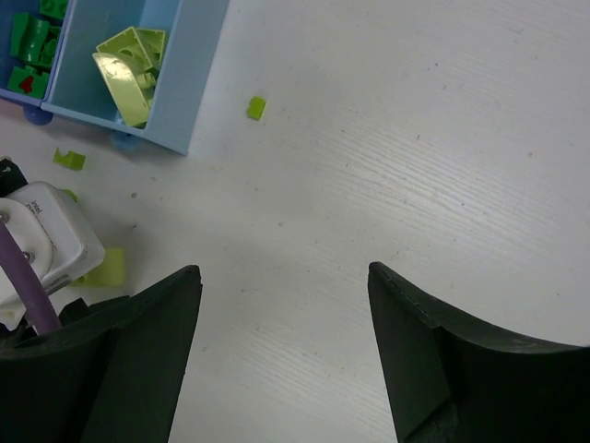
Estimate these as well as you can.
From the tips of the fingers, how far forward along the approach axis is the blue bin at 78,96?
16 cm.
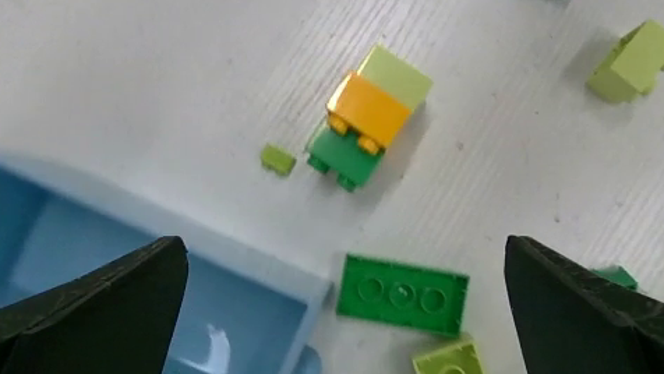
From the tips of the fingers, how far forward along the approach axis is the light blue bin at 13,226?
8 cm.
